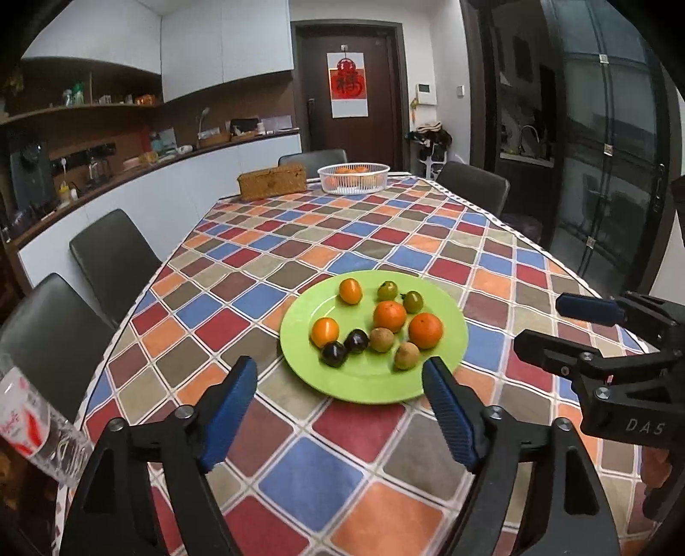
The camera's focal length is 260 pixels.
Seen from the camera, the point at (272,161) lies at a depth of 1757 millimetres.
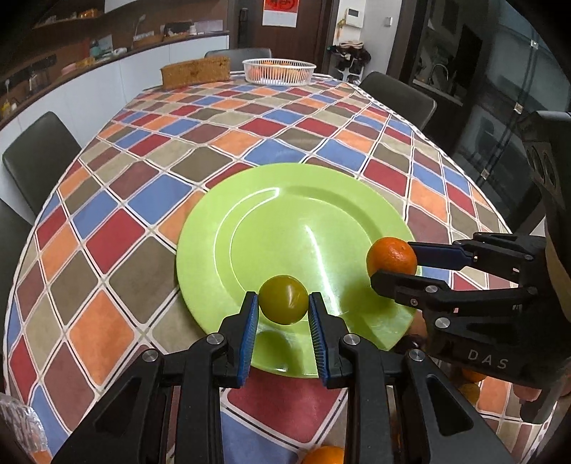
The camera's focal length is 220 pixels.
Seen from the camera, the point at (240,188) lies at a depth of 221 millimetres.
